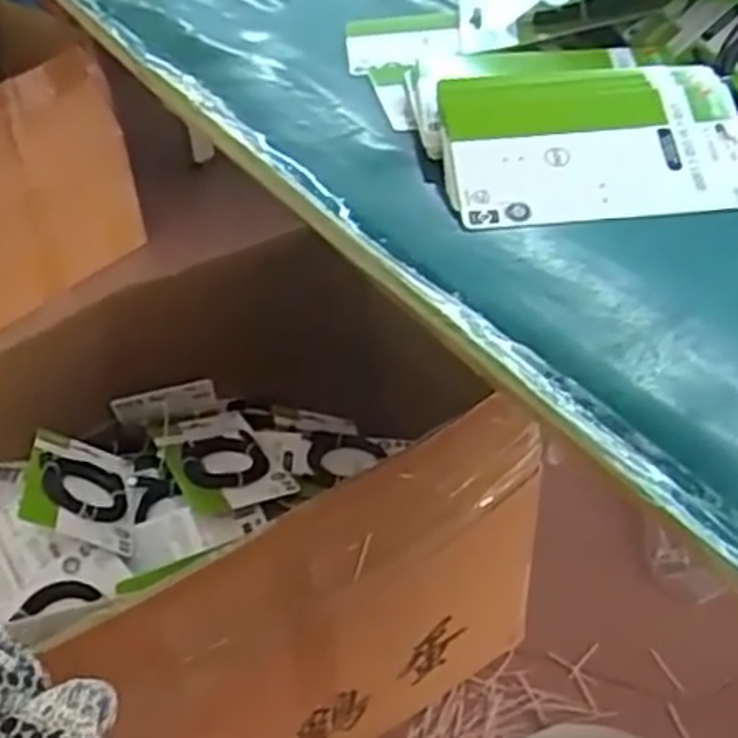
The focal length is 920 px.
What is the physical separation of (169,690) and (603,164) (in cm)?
50.9

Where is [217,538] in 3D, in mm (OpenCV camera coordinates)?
(-138, 154, 836)

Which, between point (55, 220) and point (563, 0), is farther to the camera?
point (55, 220)

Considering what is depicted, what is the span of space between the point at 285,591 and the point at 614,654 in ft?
1.932

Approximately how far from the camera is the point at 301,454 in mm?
944

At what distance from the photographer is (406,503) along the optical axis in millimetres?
802

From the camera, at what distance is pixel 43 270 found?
1.750 meters

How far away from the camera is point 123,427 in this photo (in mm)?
986

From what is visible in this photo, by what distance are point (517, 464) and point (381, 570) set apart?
17.6 cm

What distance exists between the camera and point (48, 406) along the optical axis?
0.938m

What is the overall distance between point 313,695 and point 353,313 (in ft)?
1.341

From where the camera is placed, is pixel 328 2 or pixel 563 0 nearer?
pixel 563 0

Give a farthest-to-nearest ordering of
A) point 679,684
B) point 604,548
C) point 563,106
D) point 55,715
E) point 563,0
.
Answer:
point 604,548
point 679,684
point 563,0
point 563,106
point 55,715

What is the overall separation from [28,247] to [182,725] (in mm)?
1130

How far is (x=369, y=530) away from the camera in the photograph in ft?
2.587

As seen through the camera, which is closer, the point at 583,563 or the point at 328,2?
the point at 328,2

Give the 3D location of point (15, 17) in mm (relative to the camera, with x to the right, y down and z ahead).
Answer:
(-666, -662, 1739)

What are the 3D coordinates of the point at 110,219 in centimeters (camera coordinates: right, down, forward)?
(-52.2, -30.1, 185.6)

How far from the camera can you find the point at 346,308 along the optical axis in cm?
103.1

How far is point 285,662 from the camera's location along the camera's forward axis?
32.14 inches

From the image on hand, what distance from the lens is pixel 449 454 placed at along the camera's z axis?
806mm

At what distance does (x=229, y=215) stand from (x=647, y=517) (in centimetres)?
115.6

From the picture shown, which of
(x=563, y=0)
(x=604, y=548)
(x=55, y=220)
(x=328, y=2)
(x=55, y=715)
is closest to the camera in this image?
(x=55, y=715)
